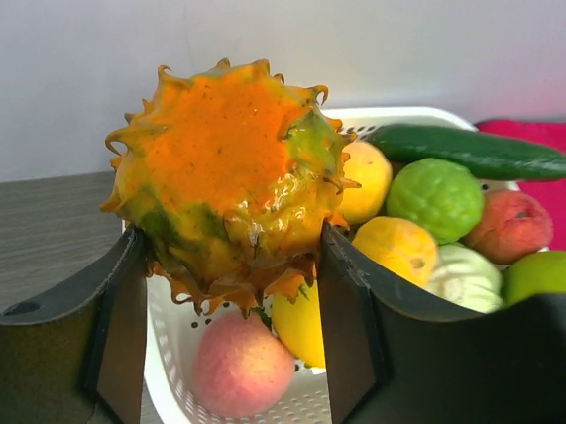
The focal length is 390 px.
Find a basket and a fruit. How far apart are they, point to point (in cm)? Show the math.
Basket: at (174, 329), depth ≈ 29.4 cm
Fruit: at (434, 193), depth ≈ 30.6 cm
Gap across the image ≈ 22.7 cm
Depth gap = 30.6 - 29.4 = 1.2 cm
Straight-line distance = sqrt(gap across the image^2 + depth gap^2) = sqrt(22.7^2 + 1.2^2) = 22.7 cm
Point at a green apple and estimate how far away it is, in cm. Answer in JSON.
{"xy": [538, 272], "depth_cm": 28.2}
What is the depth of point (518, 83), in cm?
39.5
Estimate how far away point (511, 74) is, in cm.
37.3
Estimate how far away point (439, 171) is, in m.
0.312
